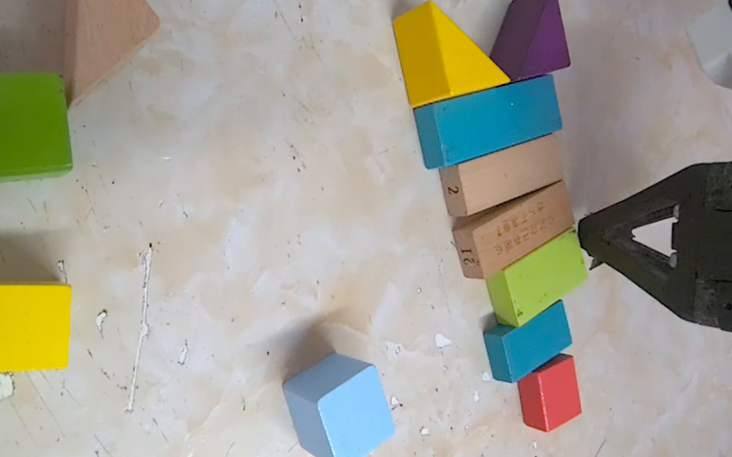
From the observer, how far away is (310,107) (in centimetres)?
26.2

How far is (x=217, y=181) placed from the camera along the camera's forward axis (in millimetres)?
235

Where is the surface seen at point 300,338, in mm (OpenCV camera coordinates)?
(-30, 44, 256)

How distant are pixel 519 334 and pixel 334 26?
0.173 metres

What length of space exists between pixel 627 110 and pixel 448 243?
17.3 centimetres

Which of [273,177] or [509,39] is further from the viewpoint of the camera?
[509,39]

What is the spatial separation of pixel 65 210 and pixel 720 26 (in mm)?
297

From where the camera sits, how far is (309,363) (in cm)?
25.8

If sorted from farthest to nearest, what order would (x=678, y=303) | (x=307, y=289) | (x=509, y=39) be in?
(x=509, y=39), (x=678, y=303), (x=307, y=289)

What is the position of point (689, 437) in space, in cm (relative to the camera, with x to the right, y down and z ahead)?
(21.3, 13.1, 42.8)

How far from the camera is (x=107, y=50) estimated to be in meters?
0.184

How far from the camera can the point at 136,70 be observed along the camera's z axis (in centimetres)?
21.7

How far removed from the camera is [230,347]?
237 millimetres

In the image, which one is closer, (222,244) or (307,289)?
(222,244)

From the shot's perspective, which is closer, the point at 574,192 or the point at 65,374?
the point at 65,374

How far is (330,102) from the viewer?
0.879ft

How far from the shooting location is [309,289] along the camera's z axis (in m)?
0.259

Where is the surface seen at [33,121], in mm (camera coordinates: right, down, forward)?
(-102, -31, 169)

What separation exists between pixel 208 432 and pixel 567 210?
21.9 cm

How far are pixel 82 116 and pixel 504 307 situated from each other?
0.219m

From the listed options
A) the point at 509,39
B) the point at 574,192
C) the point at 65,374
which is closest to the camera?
the point at 65,374

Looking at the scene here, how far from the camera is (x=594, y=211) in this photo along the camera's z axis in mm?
377

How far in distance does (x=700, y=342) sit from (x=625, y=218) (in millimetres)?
169
